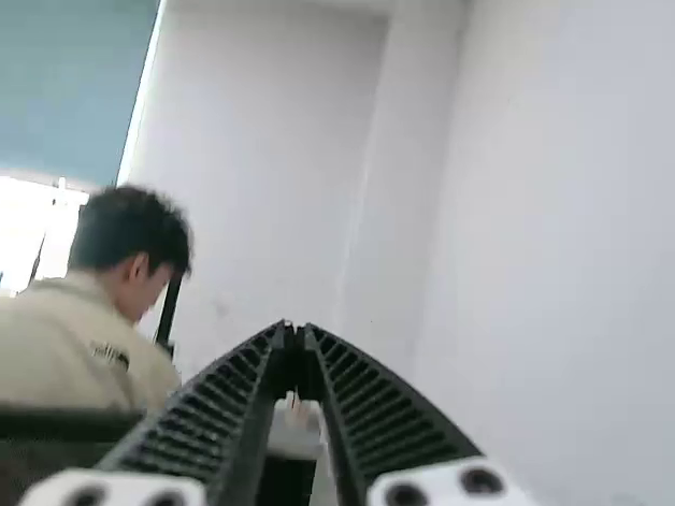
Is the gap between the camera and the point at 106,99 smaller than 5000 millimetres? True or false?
True
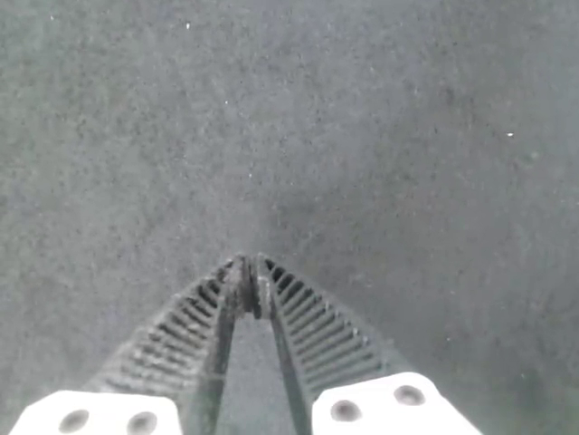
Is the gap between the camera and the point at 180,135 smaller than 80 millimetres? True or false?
False
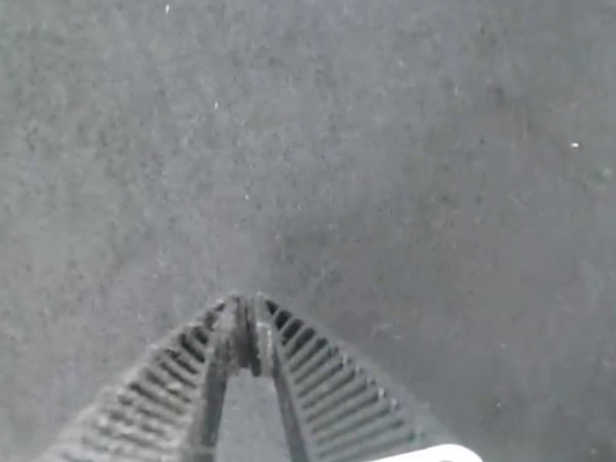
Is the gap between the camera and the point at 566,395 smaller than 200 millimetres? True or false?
True
